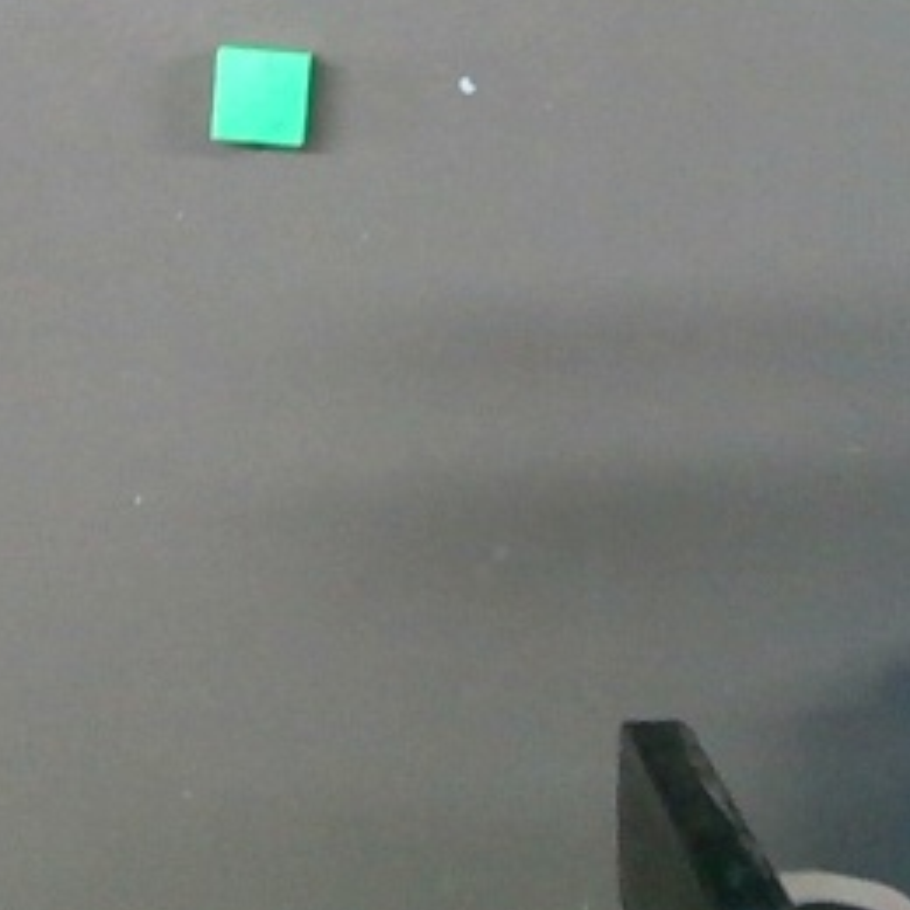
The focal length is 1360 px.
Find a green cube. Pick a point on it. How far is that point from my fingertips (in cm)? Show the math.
Where the fingertips would meet: pixel (233, 818), depth ≈ 16.4 cm
Green cube: pixel (267, 103), depth ≈ 52.1 cm
Ahead = object depth − fingertip depth = 52.1 − 16.4 = 35.7 cm
Right of the fingertips ≈ -0.9 cm
Down from the fingertips ≈ -14.0 cm
Total distance = √(ahead² + right² + down²) = √(35.7² + (-0.9)² + (-14.0)²) = 38.4 cm
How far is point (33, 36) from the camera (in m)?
0.551
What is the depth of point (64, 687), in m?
0.613
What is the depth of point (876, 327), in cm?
57.1
